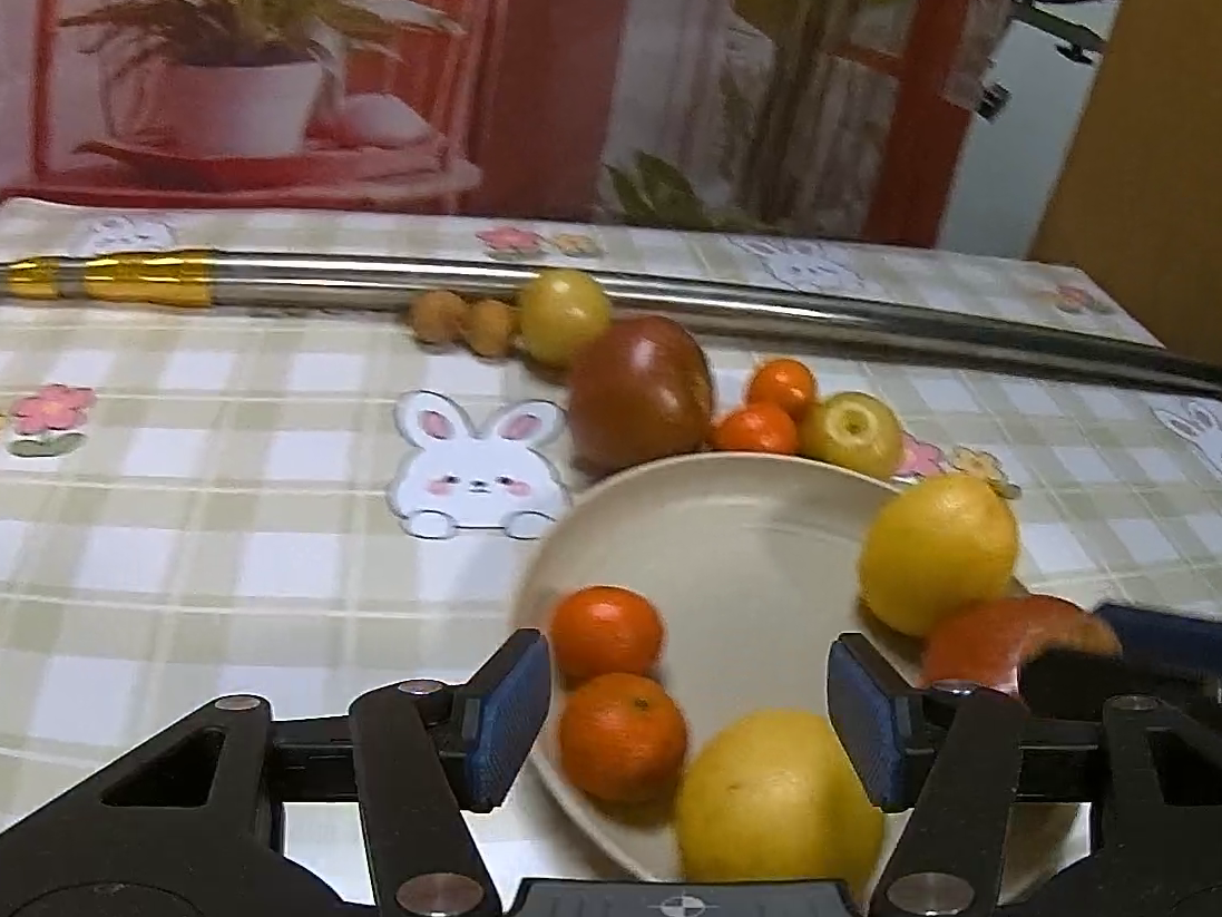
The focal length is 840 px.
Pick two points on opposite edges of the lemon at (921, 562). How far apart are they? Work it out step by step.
Real size ~ 6.6 cm
Endpoints: (860, 602), (1013, 504)
Apparent size = sqrt((1013 - 860)**2 + (602 - 504)**2) = 182 px
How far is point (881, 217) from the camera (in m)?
0.861
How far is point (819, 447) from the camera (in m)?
0.346
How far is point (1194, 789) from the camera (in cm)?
7.6
